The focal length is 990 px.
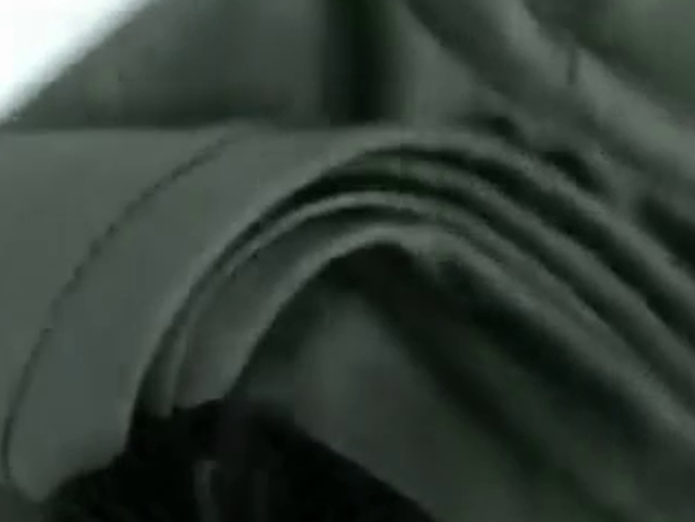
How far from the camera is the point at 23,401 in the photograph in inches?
4.64

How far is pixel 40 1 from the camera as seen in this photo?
14.2 centimetres

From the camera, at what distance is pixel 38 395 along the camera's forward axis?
4.62 inches

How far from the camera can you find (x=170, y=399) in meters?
0.12

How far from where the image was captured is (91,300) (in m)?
0.12

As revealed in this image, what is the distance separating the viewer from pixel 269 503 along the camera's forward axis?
0.363ft

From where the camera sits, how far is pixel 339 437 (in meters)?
0.13

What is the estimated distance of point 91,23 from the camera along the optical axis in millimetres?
143

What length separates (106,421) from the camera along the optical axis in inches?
4.55
